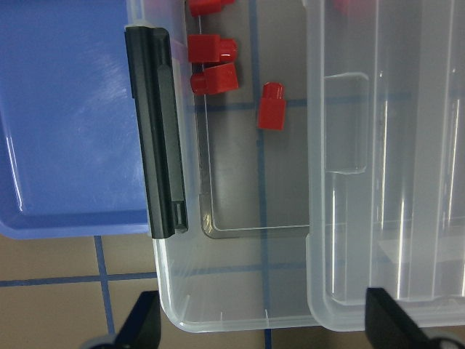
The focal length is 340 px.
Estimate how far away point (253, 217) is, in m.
0.481
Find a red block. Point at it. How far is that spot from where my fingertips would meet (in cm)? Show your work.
Where the fingertips would meet: pixel (260, 296), depth ≈ 16.0 cm
Red block: pixel (272, 110), depth ≈ 40.9 cm
Ahead = object depth − fingertip depth = 40.9 − 16.0 = 24.9 cm
Right of the fingertips ≈ 3.3 cm
Down from the fingertips ≈ -13.6 cm
Distance = √(ahead² + right² + down²) = √(24.9² + 3.3² + (-13.6)²) = 28.6 cm
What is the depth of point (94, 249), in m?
0.487
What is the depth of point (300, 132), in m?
0.456
